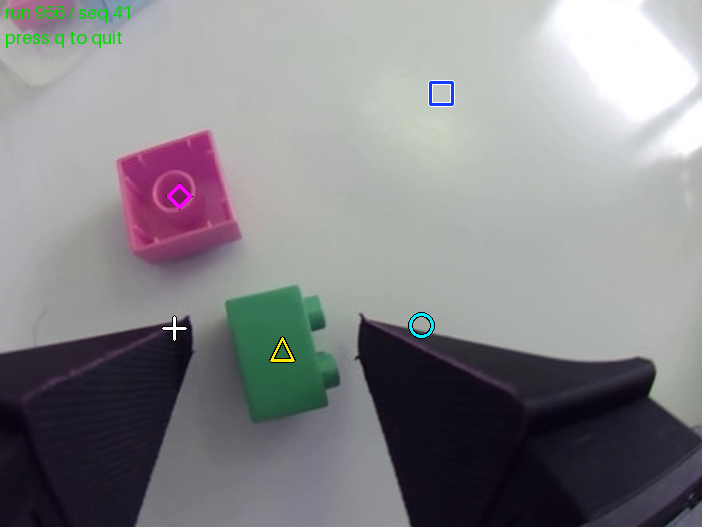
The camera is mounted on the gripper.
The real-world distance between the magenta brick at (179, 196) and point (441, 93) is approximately 11.3 centimetres.
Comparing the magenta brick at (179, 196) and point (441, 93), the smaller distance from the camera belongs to the magenta brick at (179, 196).
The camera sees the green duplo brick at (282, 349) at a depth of 9.3 centimetres.
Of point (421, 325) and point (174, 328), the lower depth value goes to point (174, 328).
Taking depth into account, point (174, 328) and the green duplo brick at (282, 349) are 2.7 centimetres apart.
